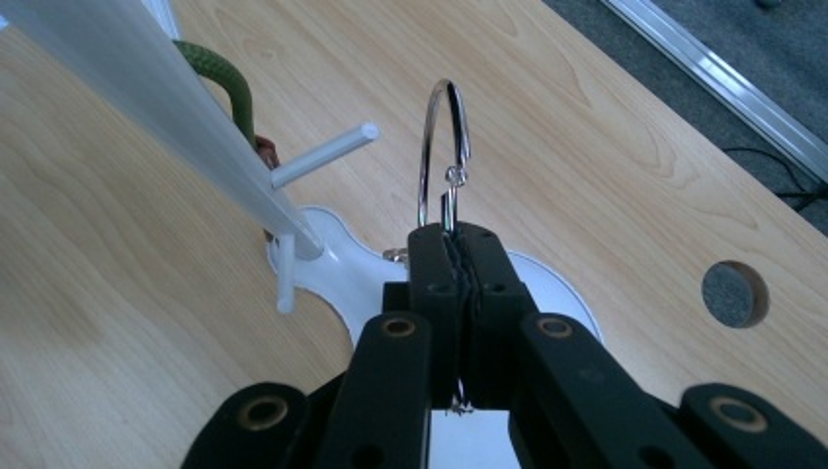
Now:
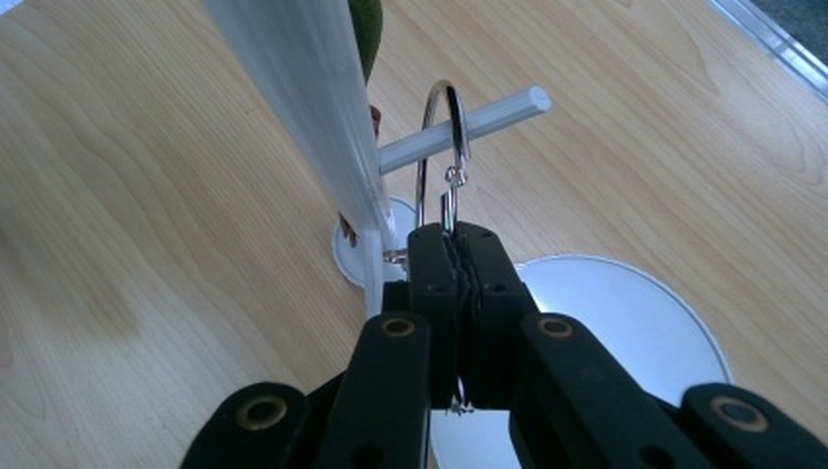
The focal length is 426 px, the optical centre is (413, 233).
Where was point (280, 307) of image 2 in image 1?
[224, 308]
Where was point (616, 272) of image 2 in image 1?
hidden
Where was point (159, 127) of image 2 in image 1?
[108, 157]
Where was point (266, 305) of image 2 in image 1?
[212, 308]
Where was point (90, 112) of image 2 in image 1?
[43, 146]
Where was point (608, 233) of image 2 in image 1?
[503, 227]
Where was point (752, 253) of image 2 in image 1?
[621, 235]
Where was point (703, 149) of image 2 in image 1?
[579, 152]
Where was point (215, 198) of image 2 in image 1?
[163, 217]
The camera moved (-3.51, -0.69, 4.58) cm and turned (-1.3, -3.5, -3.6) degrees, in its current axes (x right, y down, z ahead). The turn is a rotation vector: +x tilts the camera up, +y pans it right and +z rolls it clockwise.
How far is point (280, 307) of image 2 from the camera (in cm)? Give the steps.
In image 1: (224, 308)
Lens distortion: small
Without the rotation = (224, 308) rotated by (1.3, 3.5, 3.6) degrees = (251, 285)
Shift in x = 251 - 280 = -29 px
Pixels from centre = 251 - 413 = -162 px
Depth = (focal length × move right - pixels from centre × move ahead) / shift = (426 × (-3.51) - (-162) × 4.58) / (-29) = (-1495.26 - (-741.96)) / (-29) = -753.3 / (-29) = 26.0 cm
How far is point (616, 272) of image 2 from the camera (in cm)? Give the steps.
In image 1: hidden, so can't triangulate
Depth ≈ 24.6 cm
